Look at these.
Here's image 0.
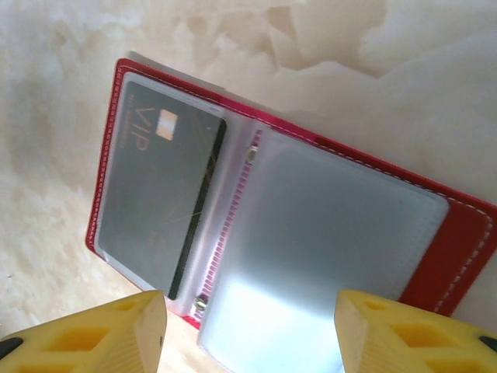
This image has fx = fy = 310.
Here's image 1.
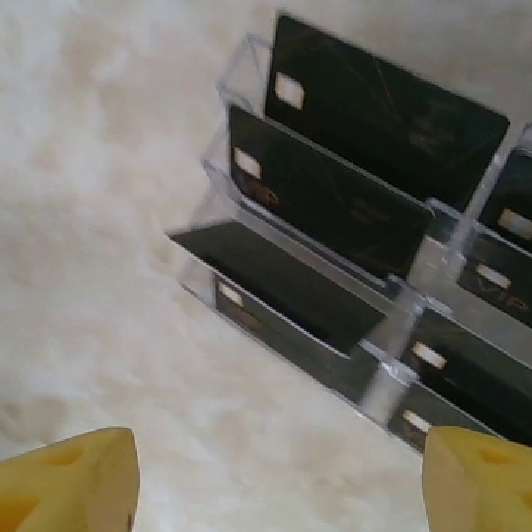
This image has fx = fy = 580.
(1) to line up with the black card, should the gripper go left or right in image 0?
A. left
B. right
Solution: A. left
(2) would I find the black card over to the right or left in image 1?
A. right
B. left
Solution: A. right
